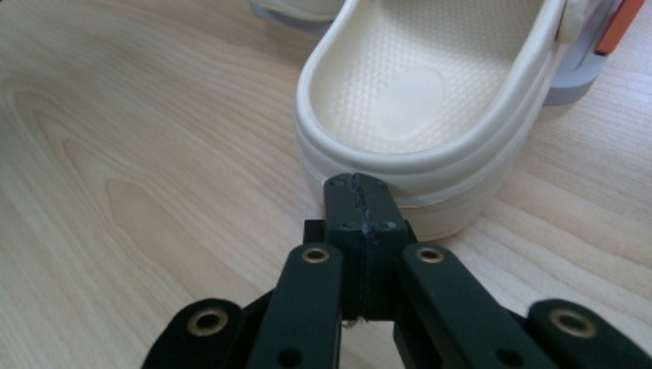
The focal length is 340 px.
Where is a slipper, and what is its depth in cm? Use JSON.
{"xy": [428, 73], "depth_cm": 15.7}
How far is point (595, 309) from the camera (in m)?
0.125
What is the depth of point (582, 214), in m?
0.143
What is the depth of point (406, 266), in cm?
6.9
